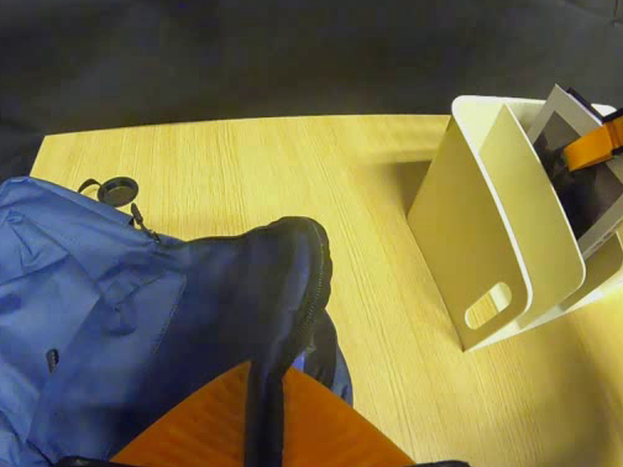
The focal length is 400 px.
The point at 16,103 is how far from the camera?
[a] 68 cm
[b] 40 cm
b

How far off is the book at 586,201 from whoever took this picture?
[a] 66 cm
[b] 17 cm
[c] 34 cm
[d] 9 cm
c

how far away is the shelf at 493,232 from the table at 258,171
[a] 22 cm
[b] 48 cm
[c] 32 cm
c

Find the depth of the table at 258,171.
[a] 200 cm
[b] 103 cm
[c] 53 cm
c

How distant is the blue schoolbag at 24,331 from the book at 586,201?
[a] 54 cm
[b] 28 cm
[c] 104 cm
a

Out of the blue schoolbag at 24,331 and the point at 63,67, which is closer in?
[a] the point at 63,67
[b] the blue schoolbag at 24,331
b

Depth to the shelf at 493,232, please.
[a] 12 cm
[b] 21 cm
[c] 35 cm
c

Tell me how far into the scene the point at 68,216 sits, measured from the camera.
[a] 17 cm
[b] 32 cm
b

